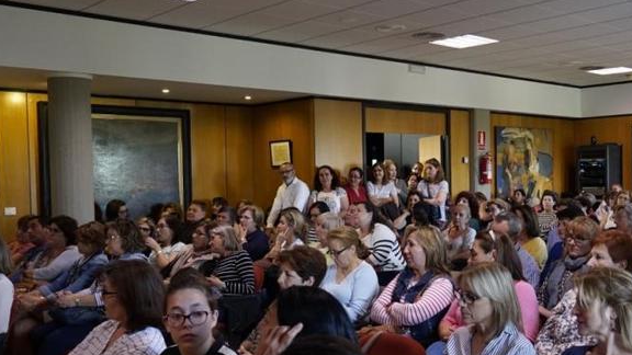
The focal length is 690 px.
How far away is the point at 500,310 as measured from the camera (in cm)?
292

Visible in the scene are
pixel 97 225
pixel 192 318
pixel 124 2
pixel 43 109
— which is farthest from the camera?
pixel 43 109

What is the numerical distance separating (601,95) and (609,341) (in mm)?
12539

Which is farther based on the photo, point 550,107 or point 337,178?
point 550,107

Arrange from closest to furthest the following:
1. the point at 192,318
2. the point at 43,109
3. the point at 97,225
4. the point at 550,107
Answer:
1. the point at 192,318
2. the point at 97,225
3. the point at 43,109
4. the point at 550,107

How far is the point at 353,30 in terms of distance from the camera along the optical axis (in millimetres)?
8594

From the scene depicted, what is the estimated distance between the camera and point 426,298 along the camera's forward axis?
4.09m

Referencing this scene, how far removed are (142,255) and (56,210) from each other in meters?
2.67

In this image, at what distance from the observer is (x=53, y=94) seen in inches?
310

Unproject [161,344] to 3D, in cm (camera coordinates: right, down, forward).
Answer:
(-66, 72, 302)

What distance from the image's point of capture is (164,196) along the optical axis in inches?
402

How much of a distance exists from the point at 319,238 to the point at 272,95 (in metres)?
3.71

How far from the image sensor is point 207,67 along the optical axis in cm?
868

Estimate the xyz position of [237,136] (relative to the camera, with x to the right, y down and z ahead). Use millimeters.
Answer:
(-1229, -647, 11106)

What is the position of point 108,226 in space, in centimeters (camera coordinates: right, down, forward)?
(-176, 42, 603)

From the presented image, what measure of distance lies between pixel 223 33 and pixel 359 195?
287 centimetres

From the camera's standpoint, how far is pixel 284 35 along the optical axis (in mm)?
8907

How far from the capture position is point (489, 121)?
12.6 metres

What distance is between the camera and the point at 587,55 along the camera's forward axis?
34.2 ft

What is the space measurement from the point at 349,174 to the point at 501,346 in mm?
7297

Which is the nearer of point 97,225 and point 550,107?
point 97,225

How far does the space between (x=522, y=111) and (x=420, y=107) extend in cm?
266

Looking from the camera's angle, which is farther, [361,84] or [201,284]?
[361,84]
